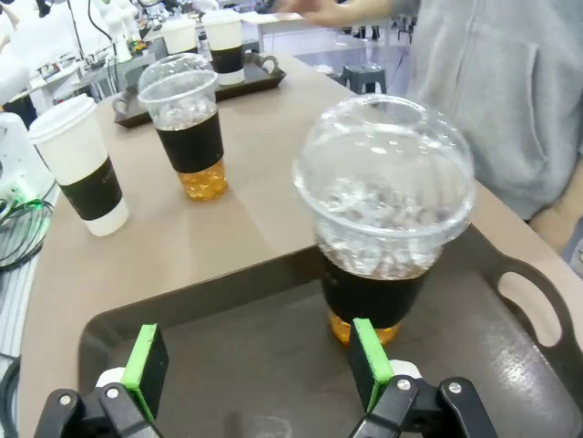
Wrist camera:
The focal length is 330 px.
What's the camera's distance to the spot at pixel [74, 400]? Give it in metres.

0.069

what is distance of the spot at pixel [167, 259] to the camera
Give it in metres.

0.339

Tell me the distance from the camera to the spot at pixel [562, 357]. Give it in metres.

0.196

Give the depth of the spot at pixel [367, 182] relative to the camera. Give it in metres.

0.138

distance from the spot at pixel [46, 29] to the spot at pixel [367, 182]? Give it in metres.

2.703

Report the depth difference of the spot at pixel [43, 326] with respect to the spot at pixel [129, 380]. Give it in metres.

0.193

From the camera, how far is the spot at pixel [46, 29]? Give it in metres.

1.575

